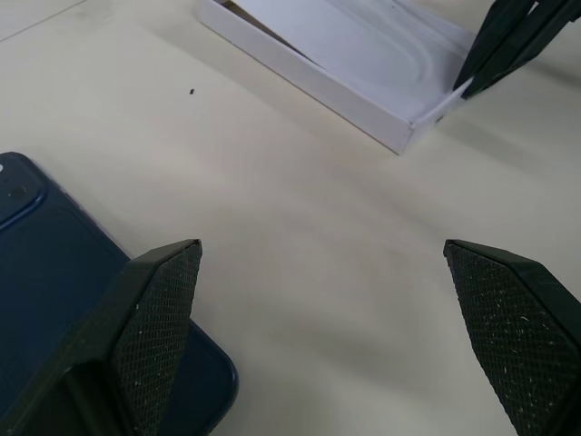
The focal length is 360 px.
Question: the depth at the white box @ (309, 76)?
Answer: I'd say 197 mm.

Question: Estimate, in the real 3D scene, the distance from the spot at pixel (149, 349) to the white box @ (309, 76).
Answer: Straight line: 171 mm.

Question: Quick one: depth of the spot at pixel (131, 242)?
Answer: About 155 mm from the camera.

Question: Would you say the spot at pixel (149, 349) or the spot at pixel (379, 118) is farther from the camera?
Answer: The spot at pixel (379, 118).

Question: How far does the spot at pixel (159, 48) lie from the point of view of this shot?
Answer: 221 mm, roughly.

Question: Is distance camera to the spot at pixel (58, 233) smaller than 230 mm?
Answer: Yep

